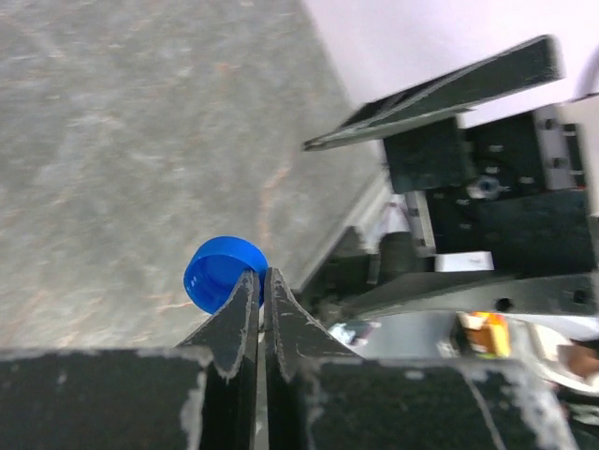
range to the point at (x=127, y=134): 36.5cm
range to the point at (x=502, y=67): 19.8cm
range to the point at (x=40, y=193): 29.8cm
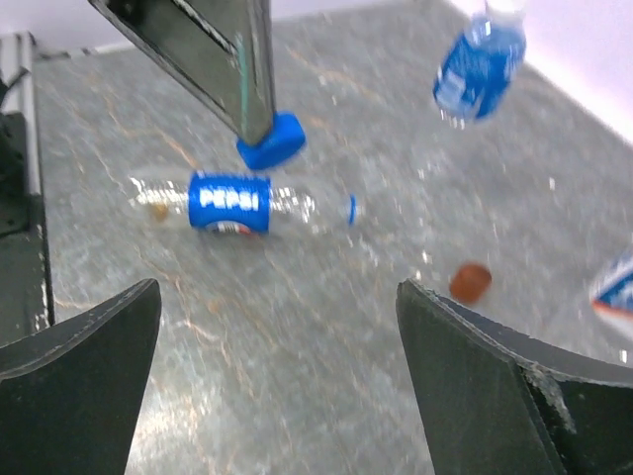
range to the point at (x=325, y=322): 38.4cm
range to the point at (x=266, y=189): 39.4cm
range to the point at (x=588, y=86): 63.2cm
